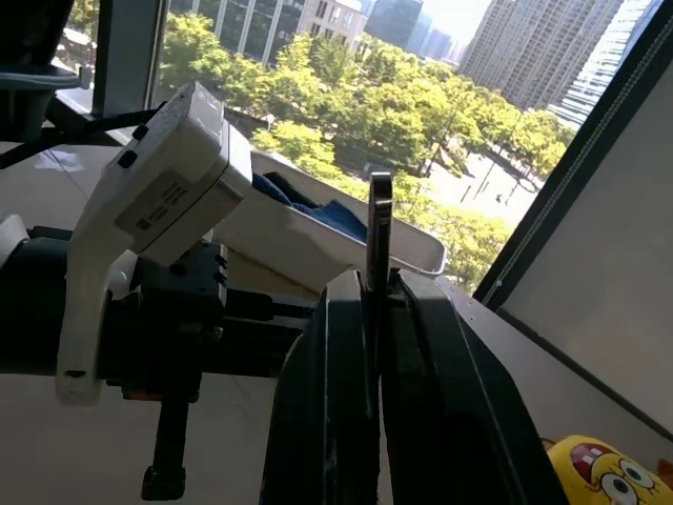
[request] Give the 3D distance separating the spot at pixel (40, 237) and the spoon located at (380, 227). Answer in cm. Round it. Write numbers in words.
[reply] Fifteen centimetres
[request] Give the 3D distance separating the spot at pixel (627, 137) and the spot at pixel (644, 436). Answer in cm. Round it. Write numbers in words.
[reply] Forty-one centimetres
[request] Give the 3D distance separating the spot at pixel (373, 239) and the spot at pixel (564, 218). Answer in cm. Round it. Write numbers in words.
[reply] Seventy-one centimetres
